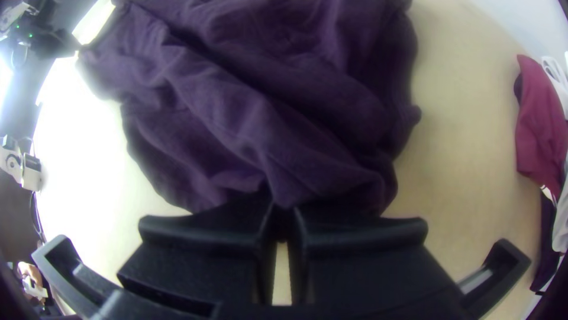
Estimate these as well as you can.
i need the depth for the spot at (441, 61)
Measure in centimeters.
13.8
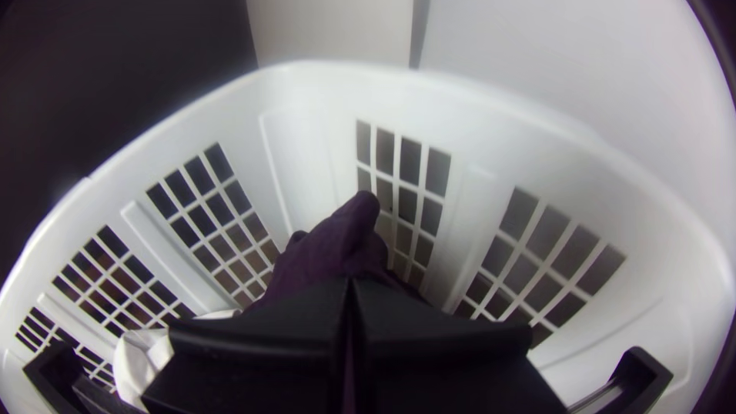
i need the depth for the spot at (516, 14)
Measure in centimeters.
20.4
